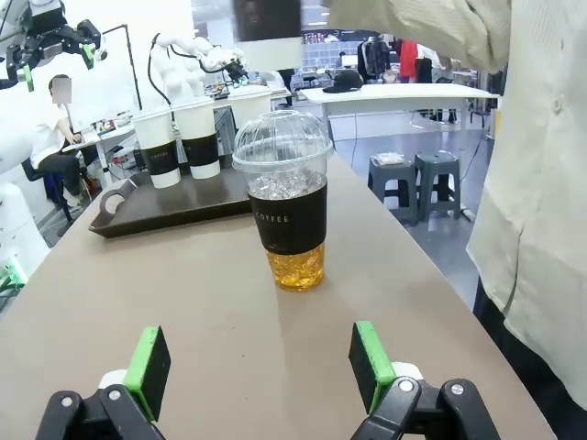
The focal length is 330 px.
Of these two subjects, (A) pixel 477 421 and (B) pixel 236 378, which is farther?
(B) pixel 236 378

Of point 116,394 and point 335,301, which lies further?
point 335,301

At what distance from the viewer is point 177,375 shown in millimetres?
259

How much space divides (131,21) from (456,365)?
279.5cm

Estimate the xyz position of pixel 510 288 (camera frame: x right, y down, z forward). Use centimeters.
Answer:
(24.9, 6.9, 32.2)

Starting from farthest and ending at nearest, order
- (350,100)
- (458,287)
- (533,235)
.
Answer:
1. (350,100)
2. (458,287)
3. (533,235)

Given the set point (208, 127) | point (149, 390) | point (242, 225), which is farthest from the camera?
point (208, 127)

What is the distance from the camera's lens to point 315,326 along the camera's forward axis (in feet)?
0.98

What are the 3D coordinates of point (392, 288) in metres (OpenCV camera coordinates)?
(0.102, 0.062, 0.331)

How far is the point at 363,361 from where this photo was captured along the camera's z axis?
0.353ft

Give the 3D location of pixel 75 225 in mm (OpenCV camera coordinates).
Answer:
(-453, -6, 588)

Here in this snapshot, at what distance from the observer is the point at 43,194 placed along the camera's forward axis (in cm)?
297.5

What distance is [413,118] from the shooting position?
4611mm

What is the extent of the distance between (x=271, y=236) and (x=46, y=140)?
9.878 feet

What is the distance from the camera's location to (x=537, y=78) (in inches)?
9.20

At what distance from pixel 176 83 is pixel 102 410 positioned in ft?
7.76

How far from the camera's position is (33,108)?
2145 millimetres

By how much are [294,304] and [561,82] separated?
1.108ft

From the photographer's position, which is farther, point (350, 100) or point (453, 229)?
point (453, 229)

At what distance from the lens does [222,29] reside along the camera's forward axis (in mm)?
5151

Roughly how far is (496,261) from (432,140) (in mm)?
3885

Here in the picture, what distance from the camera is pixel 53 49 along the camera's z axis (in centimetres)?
33.1

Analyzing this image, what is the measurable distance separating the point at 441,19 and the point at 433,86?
2.00 metres
